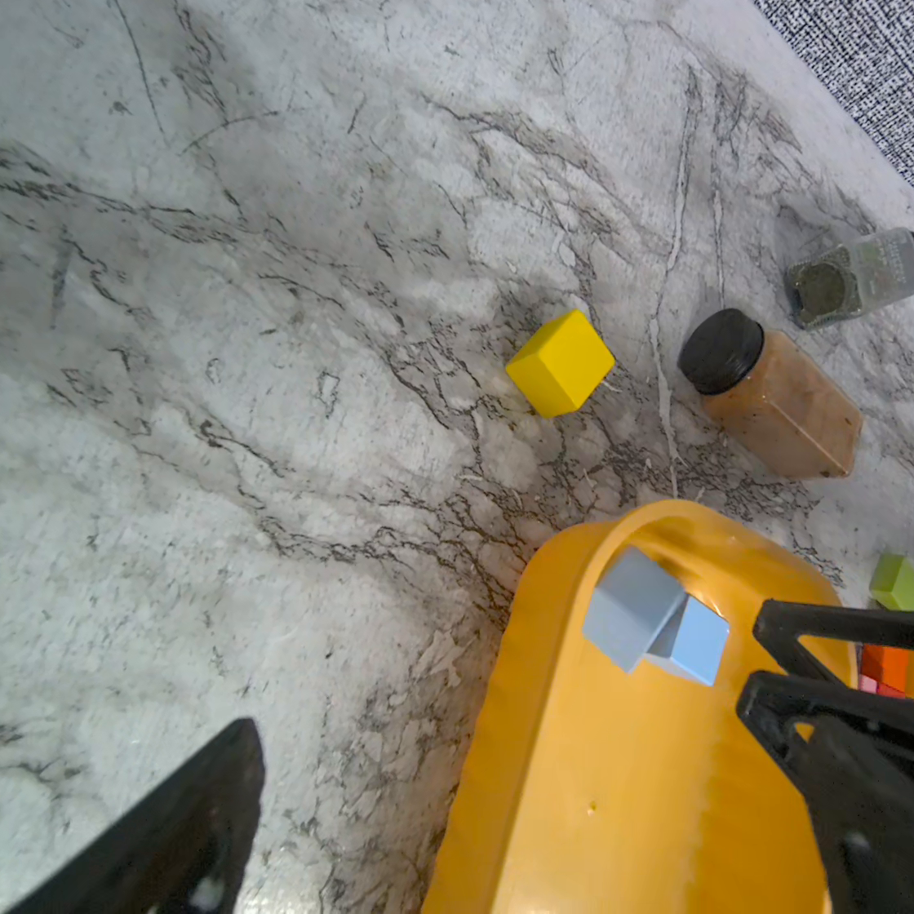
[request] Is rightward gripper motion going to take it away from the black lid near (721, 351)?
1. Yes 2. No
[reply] 2. No
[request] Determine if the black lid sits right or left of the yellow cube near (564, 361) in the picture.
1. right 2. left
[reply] 1. right
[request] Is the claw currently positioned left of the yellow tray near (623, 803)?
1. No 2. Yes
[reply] 2. Yes
